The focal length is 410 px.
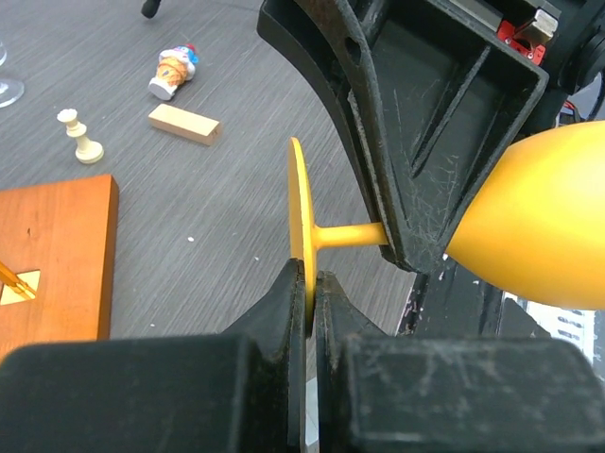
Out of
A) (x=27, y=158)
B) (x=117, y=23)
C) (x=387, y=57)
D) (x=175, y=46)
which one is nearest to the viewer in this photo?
(x=387, y=57)

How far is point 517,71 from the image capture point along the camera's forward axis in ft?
0.440

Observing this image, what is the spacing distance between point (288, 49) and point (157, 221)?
25.1 centimetres

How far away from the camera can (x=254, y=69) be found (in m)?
0.511

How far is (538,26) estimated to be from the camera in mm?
130

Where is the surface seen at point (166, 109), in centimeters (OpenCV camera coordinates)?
(-14.5, -12.5, 44.5)

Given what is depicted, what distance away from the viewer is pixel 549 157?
0.454 ft

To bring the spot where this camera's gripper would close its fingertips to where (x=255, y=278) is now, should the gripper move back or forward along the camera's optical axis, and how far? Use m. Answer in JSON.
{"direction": "forward", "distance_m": 0.188}

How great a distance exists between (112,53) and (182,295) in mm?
381

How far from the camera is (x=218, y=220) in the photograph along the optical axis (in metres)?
0.373

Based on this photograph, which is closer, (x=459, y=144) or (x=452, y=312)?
(x=459, y=144)

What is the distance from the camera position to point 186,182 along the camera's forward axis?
1.320 ft

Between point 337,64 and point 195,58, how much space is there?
15.17 inches

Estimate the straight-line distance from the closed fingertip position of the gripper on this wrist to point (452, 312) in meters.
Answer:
0.203

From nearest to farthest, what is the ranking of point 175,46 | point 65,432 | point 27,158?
point 65,432, point 27,158, point 175,46

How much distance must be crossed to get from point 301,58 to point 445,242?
93mm

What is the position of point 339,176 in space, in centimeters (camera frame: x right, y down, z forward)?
(3.7, -5.0, 40.1)

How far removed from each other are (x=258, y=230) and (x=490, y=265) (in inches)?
9.47

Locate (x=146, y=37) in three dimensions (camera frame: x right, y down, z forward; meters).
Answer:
(-0.211, -0.257, 0.560)

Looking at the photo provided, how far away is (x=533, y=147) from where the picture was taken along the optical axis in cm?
14.5

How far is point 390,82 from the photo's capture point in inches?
5.48

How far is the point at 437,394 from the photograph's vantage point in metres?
0.031

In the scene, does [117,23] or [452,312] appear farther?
[117,23]

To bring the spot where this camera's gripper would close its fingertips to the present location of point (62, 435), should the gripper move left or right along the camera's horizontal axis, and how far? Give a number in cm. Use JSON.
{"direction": "left", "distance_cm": 2.2}

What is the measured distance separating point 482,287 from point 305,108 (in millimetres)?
271

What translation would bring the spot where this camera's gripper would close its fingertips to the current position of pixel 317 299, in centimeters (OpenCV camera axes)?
(0.0, 0.0, -4.3)
